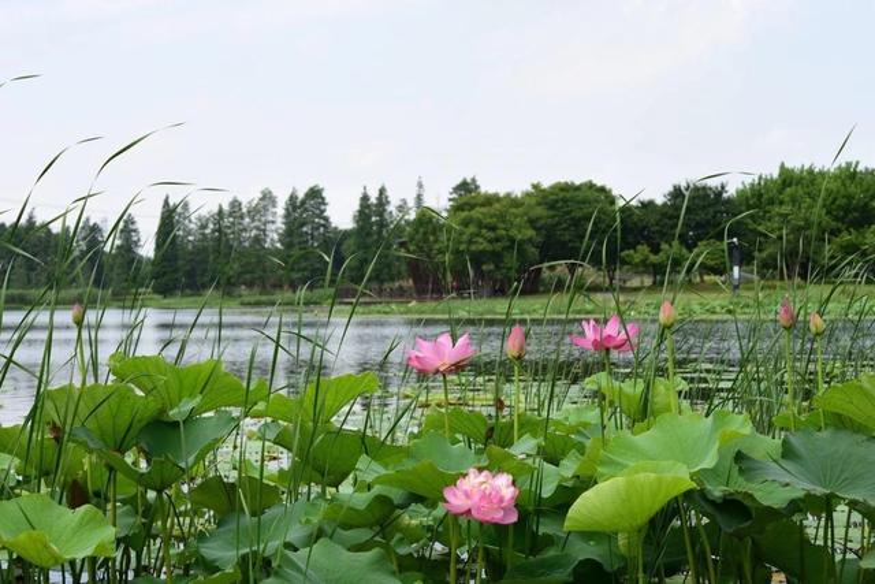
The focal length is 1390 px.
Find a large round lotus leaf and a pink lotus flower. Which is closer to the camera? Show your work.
Large round lotus leaf: at (186, 385), depth ≈ 404.6 cm
Pink lotus flower: at (483, 497), depth ≈ 348.3 cm
Compare the depths: 348.3 < 404.6
Answer: pink lotus flower
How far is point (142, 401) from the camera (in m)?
3.884
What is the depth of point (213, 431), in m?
3.919
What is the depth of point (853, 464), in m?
3.729
